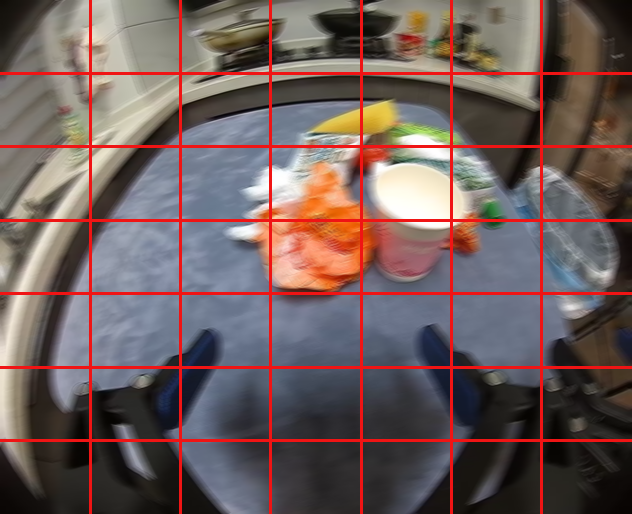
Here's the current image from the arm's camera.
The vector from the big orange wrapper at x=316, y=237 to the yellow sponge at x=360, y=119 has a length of 17 centimeters.
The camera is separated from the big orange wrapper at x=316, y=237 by 22 centimeters.
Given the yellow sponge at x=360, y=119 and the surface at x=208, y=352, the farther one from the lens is the yellow sponge at x=360, y=119.
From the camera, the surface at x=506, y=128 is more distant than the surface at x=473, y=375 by 56 centimeters.
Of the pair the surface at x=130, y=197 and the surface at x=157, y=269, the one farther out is the surface at x=130, y=197.
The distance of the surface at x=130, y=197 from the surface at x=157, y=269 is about 25 centimeters.
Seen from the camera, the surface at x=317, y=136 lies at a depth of 28 centimeters.
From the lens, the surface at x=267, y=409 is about 16 centimeters away.
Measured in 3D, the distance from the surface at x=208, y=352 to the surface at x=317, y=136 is 28 centimeters.
